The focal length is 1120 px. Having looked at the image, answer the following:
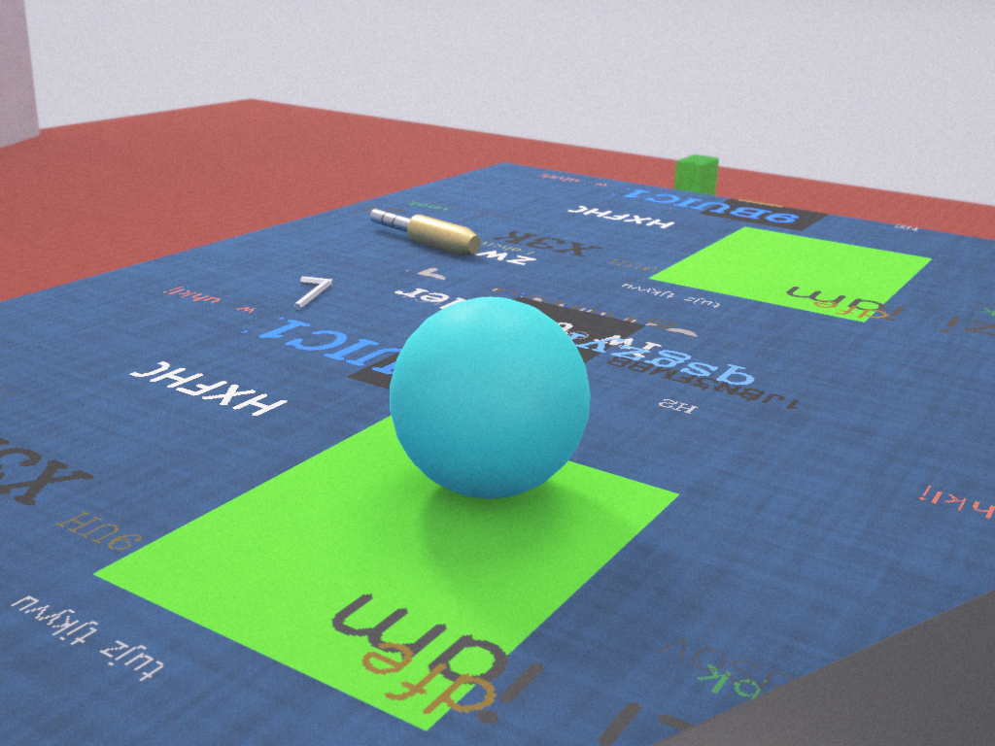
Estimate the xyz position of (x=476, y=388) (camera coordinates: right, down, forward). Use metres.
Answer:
(-0.005, 0.003, 0.255)

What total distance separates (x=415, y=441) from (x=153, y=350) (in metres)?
0.144

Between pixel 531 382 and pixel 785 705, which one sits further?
pixel 531 382

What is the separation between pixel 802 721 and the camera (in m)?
0.194

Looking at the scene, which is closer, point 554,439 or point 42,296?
point 554,439

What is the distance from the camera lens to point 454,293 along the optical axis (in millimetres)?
438

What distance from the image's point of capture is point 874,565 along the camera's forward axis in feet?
0.849

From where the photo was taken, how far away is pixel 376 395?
0.342 metres

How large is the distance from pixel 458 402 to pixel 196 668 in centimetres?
8.1

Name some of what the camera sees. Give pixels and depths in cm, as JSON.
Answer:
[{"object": "hex key", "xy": [315, 292], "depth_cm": 42.6}, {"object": "ball", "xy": [490, 397], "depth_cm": 25.4}]

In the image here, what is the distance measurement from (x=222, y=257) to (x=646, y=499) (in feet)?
0.842

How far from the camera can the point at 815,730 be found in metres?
0.192

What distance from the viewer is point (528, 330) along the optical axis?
262mm

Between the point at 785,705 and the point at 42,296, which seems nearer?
the point at 785,705

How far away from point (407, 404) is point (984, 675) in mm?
134

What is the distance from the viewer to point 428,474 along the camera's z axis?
0.889 ft

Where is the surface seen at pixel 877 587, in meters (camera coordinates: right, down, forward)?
(0.085, 0.048, 0.250)

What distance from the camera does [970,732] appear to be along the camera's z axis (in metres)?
0.193
